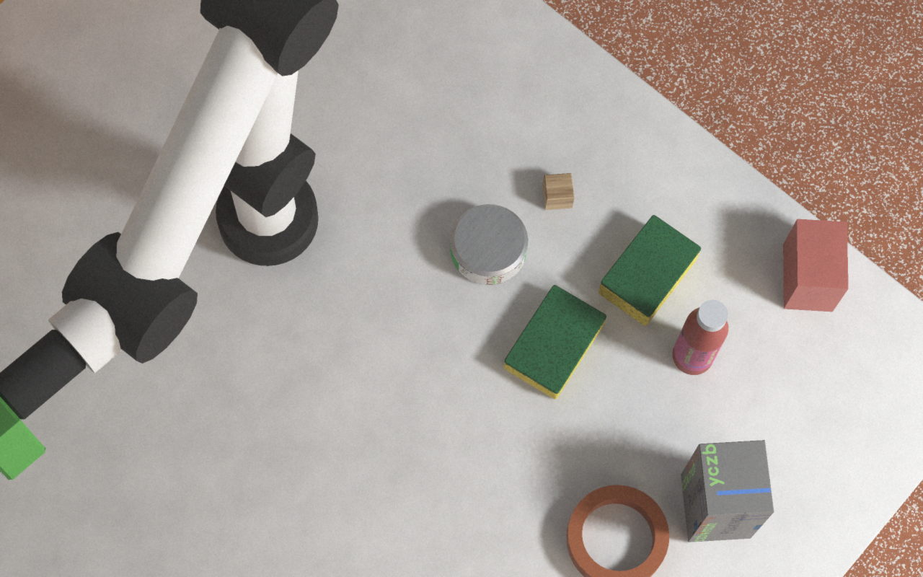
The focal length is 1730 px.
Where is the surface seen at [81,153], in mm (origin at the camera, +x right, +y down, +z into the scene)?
(-428, -152, 1948)

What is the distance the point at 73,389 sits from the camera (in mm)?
1855

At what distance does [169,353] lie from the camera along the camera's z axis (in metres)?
1.871

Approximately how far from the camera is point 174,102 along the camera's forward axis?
1972 millimetres

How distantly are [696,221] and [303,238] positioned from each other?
440 millimetres

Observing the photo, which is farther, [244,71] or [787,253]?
[787,253]

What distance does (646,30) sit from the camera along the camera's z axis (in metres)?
2.950

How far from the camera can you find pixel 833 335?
6.214ft

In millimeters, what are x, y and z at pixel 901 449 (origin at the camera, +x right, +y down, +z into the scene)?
(472, 173, 1852)

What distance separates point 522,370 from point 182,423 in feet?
1.207

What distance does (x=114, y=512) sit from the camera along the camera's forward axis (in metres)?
1.811

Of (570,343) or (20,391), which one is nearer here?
(20,391)

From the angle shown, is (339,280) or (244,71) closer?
(244,71)

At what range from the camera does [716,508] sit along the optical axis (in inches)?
66.63

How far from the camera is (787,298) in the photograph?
188.7cm

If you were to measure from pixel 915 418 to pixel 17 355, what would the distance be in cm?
97.2

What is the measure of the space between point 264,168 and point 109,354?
0.258m
